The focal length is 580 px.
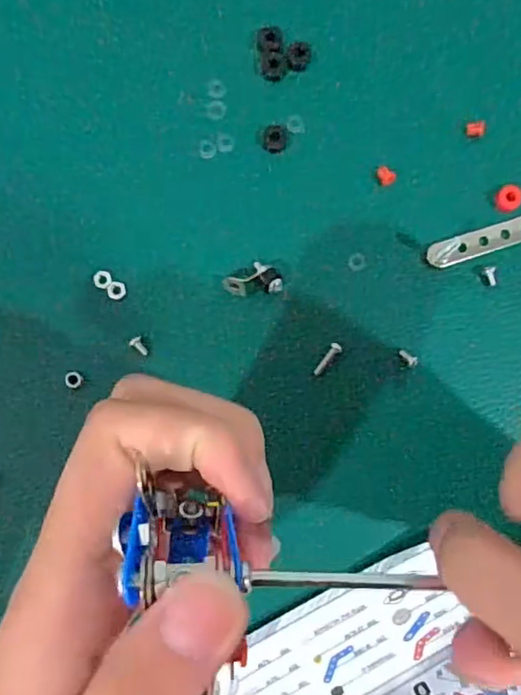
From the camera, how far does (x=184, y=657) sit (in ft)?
0.316

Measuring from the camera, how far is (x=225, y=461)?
4.78 inches

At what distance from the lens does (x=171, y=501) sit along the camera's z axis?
0.115 m

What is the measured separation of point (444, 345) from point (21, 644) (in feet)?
0.630

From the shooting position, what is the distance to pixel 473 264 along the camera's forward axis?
9.82 inches

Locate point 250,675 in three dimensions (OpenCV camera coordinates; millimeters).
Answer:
(-4, 135, 222)

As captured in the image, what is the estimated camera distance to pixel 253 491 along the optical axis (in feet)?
0.405

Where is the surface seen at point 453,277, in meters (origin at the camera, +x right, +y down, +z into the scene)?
(0.081, -0.028, 0.248)

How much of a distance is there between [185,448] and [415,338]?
0.493 feet

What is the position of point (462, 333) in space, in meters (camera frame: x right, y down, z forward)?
(0.084, -0.005, 0.243)

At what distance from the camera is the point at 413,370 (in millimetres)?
241

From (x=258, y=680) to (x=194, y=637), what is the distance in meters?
0.153

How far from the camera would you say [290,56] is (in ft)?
0.840

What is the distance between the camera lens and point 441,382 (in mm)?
237

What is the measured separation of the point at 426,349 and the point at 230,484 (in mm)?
146

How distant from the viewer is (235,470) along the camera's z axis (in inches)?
4.79
